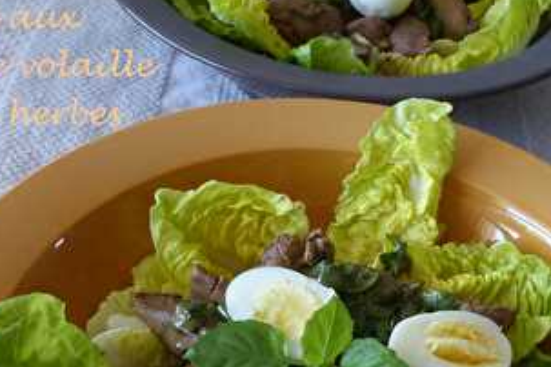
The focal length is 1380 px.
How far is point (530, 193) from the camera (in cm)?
58.5
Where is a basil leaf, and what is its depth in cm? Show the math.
Position in the image: (240, 351)
Edges: (188, 351), (286, 353)
Apparent size = √((286 − 188)² + (353 − 351)²) = 98 px
True size ≈ 3.5 cm
Distance from the camera = focal length × true size ÷ apparent size = 1380 × 3.5 ÷ 98 = 49.3 cm
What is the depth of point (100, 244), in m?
0.570
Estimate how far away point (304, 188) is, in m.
0.610
